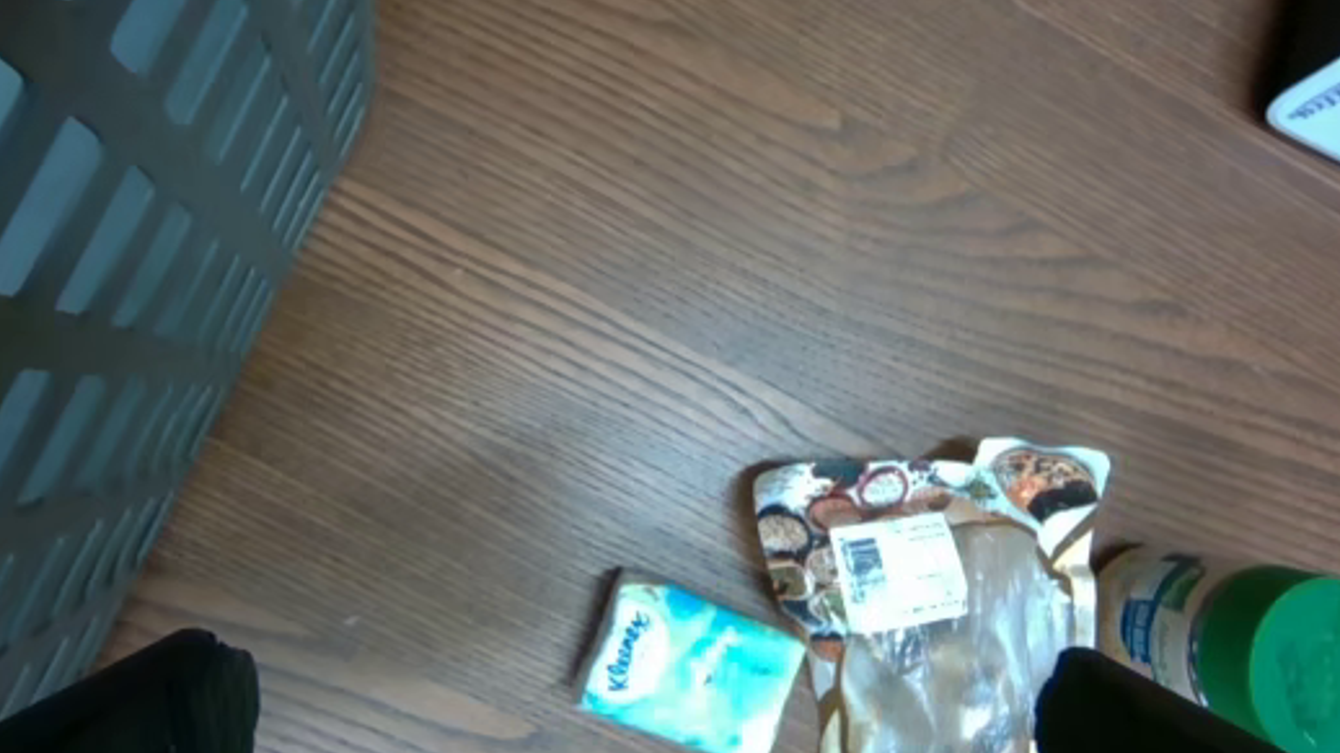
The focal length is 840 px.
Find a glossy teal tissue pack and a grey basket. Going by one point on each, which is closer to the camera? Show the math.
Glossy teal tissue pack: pixel (689, 668), depth ≈ 30.9 cm
Grey basket: pixel (91, 73), depth ≈ 12.2 cm
Depths: 12.2 < 30.9
Closer: grey basket
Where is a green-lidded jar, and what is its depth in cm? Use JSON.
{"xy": [1268, 640], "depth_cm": 28.8}
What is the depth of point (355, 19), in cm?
24.8
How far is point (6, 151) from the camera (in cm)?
11.0
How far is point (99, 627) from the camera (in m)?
0.279
